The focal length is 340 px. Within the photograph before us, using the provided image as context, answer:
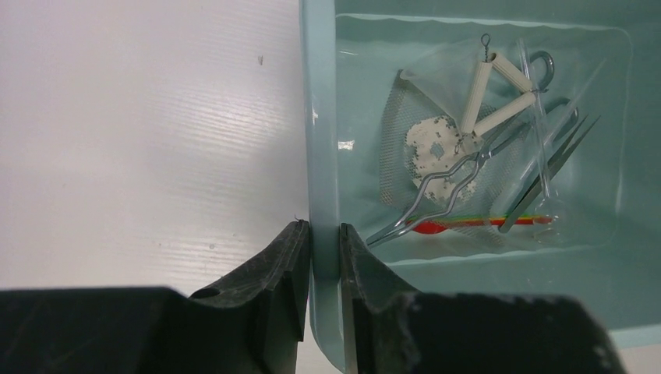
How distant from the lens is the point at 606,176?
28.8 cm

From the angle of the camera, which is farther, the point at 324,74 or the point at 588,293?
the point at 588,293

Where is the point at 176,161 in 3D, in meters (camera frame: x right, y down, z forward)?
(-0.123, -0.023, 0.262)

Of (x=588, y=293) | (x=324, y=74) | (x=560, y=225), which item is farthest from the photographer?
(x=560, y=225)

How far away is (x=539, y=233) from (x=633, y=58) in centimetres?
15.7

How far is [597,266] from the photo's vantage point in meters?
0.247

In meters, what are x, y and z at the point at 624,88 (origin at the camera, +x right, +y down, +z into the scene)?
(0.237, -0.084, 0.273)

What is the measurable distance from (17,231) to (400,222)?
0.967 ft

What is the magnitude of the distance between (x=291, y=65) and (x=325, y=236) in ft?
0.592

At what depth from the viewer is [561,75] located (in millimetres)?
285

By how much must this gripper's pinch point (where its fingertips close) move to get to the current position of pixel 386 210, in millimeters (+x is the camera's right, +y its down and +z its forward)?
(49, 1, 143)

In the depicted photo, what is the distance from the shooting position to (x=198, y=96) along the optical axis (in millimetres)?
259

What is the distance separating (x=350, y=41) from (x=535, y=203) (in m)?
0.213

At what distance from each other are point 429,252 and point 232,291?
229 millimetres

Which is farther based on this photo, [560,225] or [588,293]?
[560,225]

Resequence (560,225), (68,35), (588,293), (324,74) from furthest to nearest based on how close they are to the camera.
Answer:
1. (560,225)
2. (68,35)
3. (588,293)
4. (324,74)

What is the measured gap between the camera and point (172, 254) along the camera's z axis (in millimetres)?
270

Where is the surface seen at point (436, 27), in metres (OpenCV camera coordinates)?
(0.078, -0.126, 0.259)

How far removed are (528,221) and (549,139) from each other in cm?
7.4

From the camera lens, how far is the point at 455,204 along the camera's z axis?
0.296 meters

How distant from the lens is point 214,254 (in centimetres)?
27.6

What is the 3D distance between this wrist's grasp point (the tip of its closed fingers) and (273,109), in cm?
15.2

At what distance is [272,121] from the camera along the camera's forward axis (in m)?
0.271

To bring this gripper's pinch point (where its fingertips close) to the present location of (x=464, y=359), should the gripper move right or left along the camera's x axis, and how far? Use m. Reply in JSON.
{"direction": "right", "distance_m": 0.016}

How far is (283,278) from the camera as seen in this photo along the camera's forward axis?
0.084m

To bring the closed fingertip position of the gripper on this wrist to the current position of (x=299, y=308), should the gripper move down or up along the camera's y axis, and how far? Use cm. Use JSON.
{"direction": "down", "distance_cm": 2.0}

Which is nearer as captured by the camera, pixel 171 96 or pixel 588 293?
pixel 588 293
